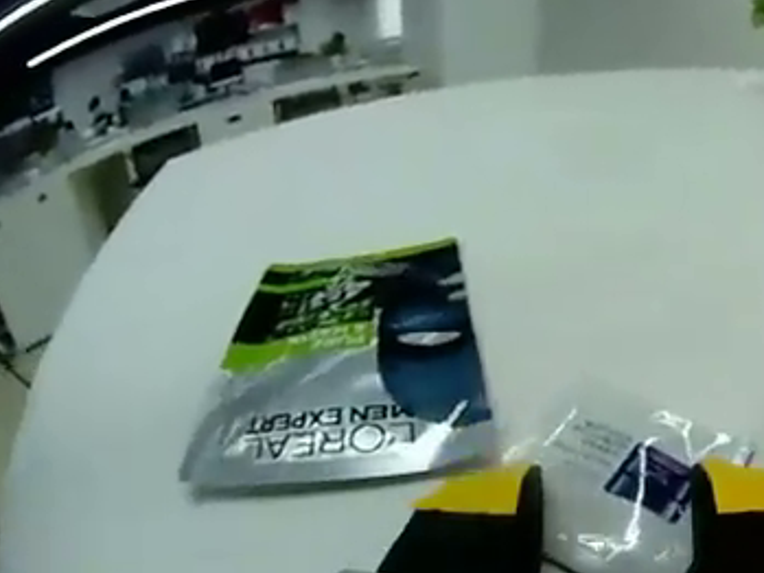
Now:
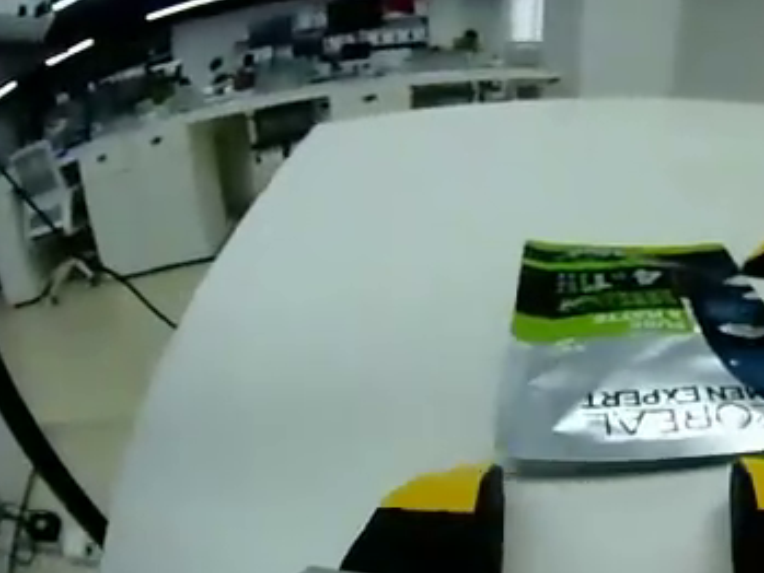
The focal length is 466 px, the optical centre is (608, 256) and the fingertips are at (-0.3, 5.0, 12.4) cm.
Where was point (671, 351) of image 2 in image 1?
[340, 369]
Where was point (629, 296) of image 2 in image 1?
[330, 313]
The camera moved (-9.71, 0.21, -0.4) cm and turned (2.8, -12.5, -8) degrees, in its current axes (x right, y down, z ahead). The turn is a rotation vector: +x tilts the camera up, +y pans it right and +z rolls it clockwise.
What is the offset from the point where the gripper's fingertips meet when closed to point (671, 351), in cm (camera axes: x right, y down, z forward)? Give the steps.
Same point in image 1: (340, 369)
Lens distortion: too large to triangulate
Estimated depth ≈ 17.5 cm
Right of the camera = (x − centre x) × depth / focal length = (671 − 608) × 17.5 / 466 = 2.4 cm
Down from the camera = (y − centre y) × depth / focal length = (351 − 256) × 17.5 / 466 = 3.6 cm
From the fingertips = (right, down, depth) − fingertips = (2.4, 3.6, 17.5) − (-0.3, 5.0, 12.4) = (2.7, -1.4, 5.1) cm
Would the fingertips close on that exact spot? no
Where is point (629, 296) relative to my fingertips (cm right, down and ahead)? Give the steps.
Same point in image 1: (330, 313)
Lens distortion: too large to triangulate
Estimated depth ≈ 21.2 cm
Right of the camera = (x − centre x) × depth / focal length = (629 − 608) × 21.2 / 466 = 1.0 cm
Down from the camera = (y − centre y) × depth / focal length = (296 − 256) × 21.2 / 466 = 1.8 cm
From the fingertips = (right, down, depth) − fingertips = (1.0, 1.8, 21.2) − (-0.3, 5.0, 12.4) = (1.3, -3.2, 8.8) cm
Would the fingertips close on that exact spot? no
